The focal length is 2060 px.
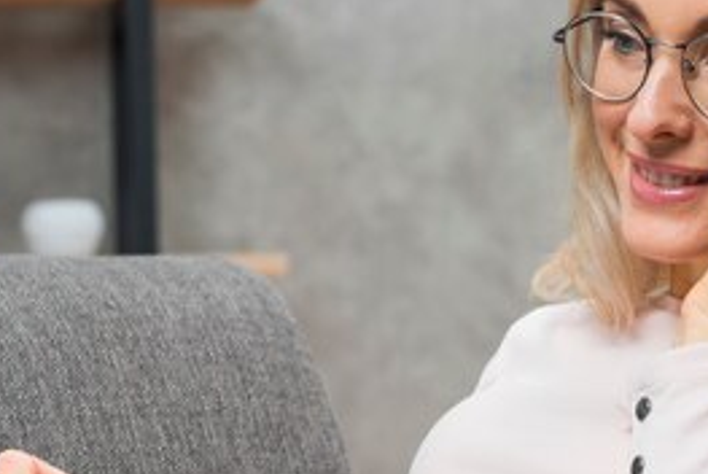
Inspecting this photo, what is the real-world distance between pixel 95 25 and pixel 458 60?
637 millimetres

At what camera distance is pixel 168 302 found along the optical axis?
1732mm

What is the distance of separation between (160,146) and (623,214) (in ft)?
7.51

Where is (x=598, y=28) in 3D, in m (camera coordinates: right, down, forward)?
(0.16, -0.14, 1.37)

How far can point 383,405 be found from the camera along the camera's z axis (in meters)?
3.62

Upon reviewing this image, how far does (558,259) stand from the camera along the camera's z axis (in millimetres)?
1497

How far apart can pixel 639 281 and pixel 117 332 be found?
1.53ft

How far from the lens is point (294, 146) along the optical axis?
3.60 m

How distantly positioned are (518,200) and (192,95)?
1.98 ft

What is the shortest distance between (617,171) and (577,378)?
0.48 ft

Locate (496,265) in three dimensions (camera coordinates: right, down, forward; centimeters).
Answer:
(25, 5, 365)

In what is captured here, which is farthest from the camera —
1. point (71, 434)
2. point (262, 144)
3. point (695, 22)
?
point (262, 144)

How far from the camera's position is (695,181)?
4.25 ft

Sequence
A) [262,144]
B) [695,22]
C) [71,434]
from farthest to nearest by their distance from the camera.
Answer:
[262,144] → [71,434] → [695,22]

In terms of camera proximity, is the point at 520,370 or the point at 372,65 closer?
the point at 520,370

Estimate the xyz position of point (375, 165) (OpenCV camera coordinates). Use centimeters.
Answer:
(4, -12, 362)

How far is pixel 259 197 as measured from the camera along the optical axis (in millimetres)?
3592

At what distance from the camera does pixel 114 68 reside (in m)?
3.51

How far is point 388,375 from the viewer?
3621mm

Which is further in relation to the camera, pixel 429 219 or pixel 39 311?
pixel 429 219

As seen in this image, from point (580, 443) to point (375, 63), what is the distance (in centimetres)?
235

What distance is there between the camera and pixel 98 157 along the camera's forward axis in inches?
139

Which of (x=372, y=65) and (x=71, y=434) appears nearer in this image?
(x=71, y=434)
